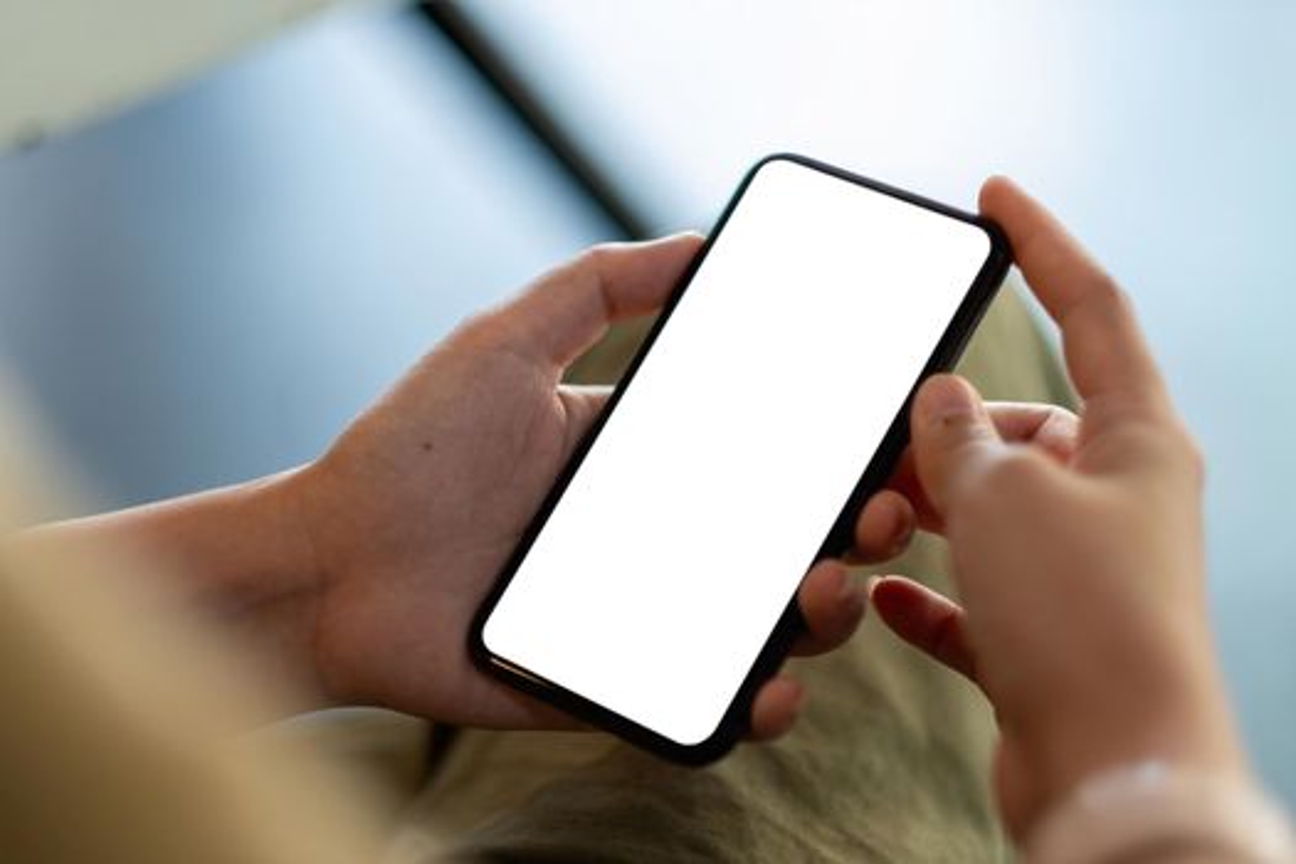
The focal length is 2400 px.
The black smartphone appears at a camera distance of 0.570 m.
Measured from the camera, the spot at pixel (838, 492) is 0.554 m away.
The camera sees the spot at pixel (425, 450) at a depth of 0.571 m.
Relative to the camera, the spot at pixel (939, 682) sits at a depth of 0.600 m.
